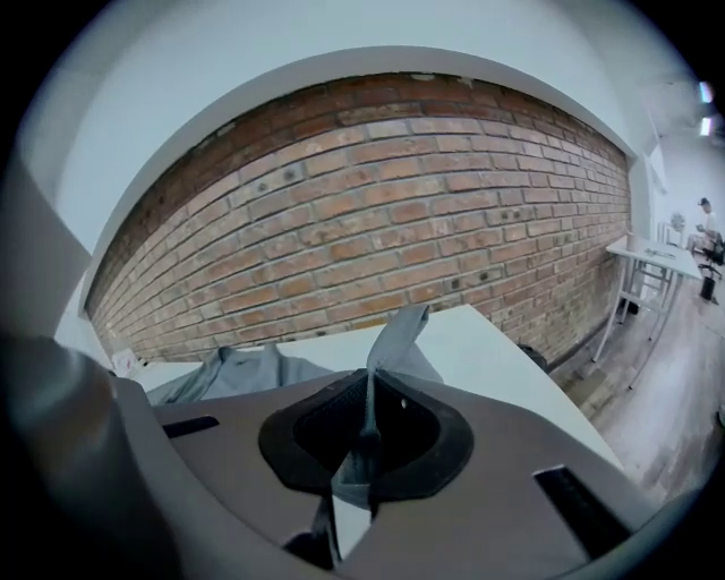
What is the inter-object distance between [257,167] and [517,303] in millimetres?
976

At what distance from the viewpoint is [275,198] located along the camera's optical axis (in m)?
0.40

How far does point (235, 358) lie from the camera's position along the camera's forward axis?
429 mm

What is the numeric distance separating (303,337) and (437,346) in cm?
41.4

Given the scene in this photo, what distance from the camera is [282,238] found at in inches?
16.95

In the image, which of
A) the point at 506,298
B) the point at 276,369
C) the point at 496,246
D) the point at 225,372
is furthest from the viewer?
the point at 506,298

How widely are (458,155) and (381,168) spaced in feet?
0.77

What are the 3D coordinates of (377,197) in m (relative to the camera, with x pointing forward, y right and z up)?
(0.416, 0.018, 0.241)

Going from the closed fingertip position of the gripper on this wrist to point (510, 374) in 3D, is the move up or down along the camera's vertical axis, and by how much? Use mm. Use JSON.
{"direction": "down", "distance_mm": 79}

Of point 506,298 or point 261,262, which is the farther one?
point 506,298

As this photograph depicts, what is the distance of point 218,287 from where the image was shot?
17.99 inches

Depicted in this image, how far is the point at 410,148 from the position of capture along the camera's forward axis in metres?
0.38

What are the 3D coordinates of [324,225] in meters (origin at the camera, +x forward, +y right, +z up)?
(0.430, -0.123, 0.169)

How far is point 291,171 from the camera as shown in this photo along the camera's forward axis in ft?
1.24

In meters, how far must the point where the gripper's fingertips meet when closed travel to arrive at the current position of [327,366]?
0.27

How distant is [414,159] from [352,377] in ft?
1.69

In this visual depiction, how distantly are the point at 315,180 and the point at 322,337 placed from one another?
1.386 ft

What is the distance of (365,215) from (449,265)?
282mm

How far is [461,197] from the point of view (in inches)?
16.67

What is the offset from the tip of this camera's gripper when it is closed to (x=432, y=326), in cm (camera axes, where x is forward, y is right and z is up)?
(27.5, 15.0, -3.4)

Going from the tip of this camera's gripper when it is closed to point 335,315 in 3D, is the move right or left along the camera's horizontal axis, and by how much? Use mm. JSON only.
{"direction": "left", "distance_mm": 99}

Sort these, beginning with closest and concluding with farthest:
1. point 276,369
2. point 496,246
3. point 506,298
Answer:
1. point 276,369
2. point 496,246
3. point 506,298

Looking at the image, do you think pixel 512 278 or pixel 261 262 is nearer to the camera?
pixel 261 262

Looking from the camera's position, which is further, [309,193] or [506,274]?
[506,274]

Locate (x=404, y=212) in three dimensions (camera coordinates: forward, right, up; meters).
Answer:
(0.431, 0.091, 0.207)

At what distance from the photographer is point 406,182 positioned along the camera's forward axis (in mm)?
407

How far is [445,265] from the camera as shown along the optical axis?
1.580ft
